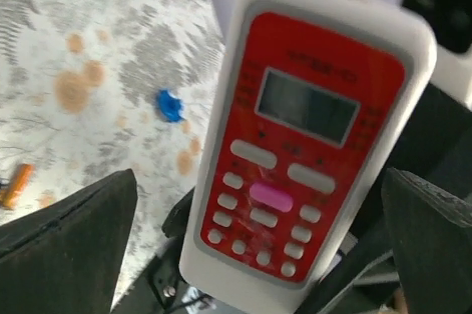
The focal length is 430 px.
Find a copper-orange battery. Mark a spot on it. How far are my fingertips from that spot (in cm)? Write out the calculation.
Where the fingertips would meet: pixel (261, 178), depth ≈ 14.9 cm
Copper-orange battery: pixel (25, 169), depth ≈ 39.6 cm
Forward = object depth - fingertip depth = 39.6 - 14.9 = 24.7 cm
Right of the fingertips ≈ -22.2 cm
Down from the fingertips ≈ 2.3 cm
Total distance = sqrt(forward^2 + right^2 + down^2) = sqrt(24.7^2 + (-22.2)^2 + 2.3^2) = 33.3 cm
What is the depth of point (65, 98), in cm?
45.4
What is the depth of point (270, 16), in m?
0.112
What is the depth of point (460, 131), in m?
0.187
